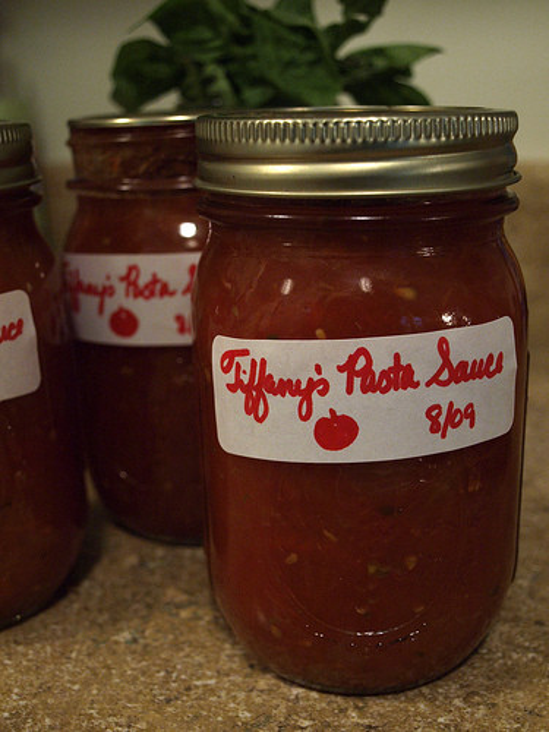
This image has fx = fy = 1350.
1. The glass jar filled with sauce at [360, 385] less wide than 3 cm? Return a boolean.
false
2. Find the distance between the white paper label at [365, 394] and the gold metal jar lid at [357, 151]. (in centimetres)
5.5
3. What's the z-distance of the gold metal jar lid at [357, 151] from the camera? (in centimetres)
29.3
4. How long is it, the white paper label at [365, 394]? (in centimetres)
6.9
